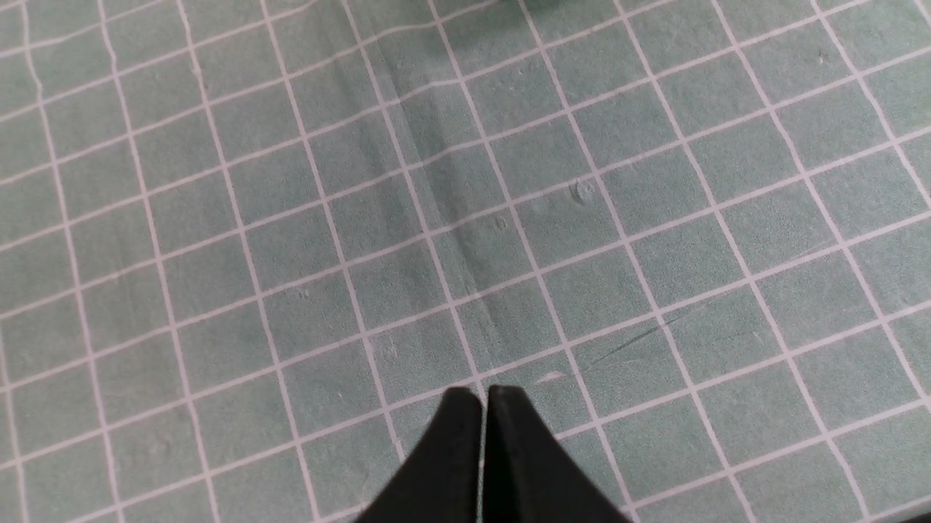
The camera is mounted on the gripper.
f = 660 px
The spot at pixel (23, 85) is 0 millimeters above the table.
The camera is 326 millimeters above the table.
